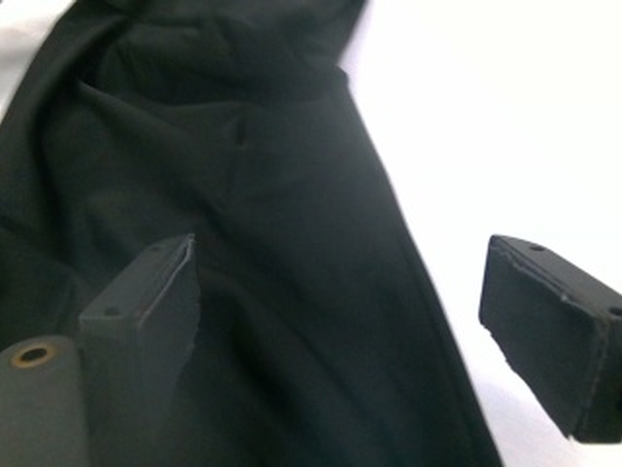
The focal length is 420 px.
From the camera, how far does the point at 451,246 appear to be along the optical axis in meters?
0.166

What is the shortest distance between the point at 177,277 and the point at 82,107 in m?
0.198

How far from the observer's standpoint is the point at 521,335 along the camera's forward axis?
84 mm

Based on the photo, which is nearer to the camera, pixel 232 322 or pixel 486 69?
pixel 232 322

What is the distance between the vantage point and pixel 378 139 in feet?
0.662

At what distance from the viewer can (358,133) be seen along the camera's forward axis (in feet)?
0.666

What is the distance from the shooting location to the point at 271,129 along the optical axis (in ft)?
0.690

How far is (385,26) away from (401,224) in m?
0.147

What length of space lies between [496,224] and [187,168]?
13.8 centimetres

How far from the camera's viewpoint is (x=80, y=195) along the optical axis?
0.197 metres

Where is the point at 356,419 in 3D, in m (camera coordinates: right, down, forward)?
(0.013, 0.054, 0.124)

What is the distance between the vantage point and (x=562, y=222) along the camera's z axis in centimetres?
16.9

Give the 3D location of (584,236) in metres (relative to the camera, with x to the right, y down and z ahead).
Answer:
(0.106, 0.001, 0.165)

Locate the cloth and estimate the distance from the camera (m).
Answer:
(261, 195), 0.188 m

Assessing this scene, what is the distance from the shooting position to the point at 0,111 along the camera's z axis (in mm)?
235

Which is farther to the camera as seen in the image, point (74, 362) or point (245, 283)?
point (245, 283)

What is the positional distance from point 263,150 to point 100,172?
0.266 ft
